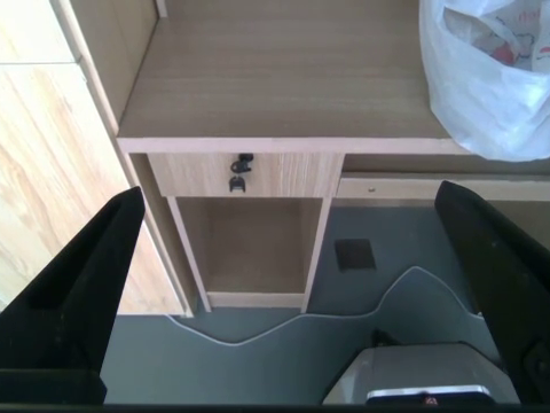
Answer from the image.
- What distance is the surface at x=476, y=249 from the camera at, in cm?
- approximately 11 cm
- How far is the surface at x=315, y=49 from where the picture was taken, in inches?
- approximately 25 in
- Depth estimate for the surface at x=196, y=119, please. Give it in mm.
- approximately 521 mm
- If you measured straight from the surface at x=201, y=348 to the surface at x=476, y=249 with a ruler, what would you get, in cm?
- approximately 100 cm
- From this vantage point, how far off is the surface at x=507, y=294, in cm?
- approximately 10 cm
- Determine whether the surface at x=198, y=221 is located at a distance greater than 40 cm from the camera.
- yes
